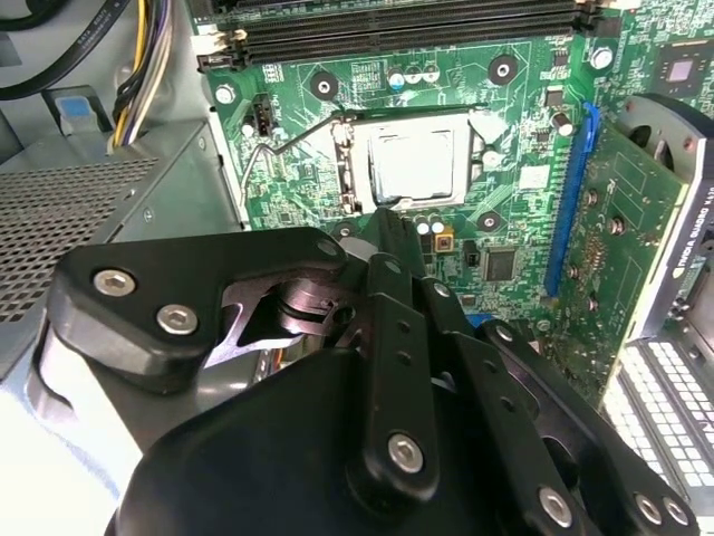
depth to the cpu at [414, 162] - 204 mm
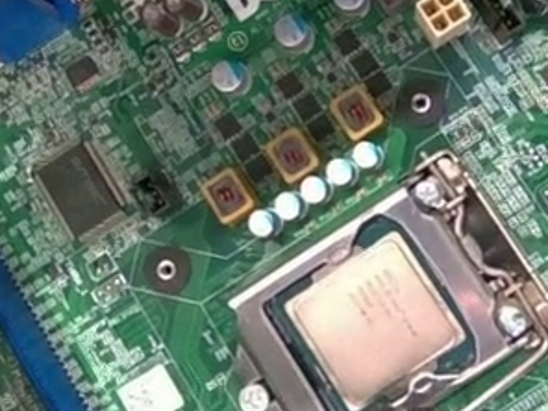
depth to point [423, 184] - 176 mm
